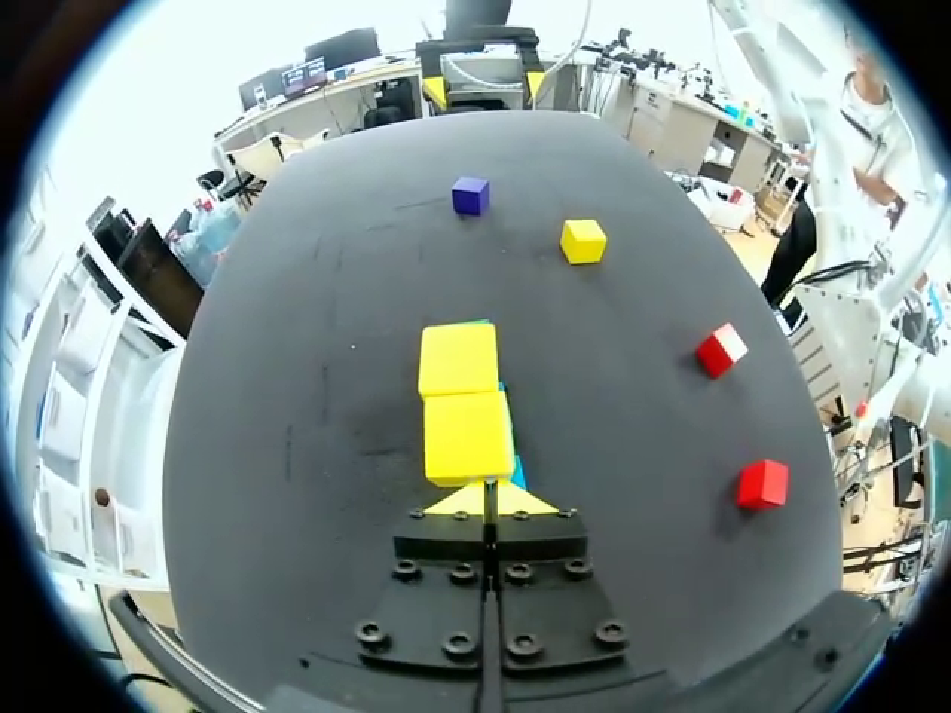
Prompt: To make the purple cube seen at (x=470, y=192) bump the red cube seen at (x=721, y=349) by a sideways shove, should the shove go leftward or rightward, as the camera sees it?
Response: rightward

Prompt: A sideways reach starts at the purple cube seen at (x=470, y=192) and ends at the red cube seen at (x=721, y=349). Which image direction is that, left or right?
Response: right

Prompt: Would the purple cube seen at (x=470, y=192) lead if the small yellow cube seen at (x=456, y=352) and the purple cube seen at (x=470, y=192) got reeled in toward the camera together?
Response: no

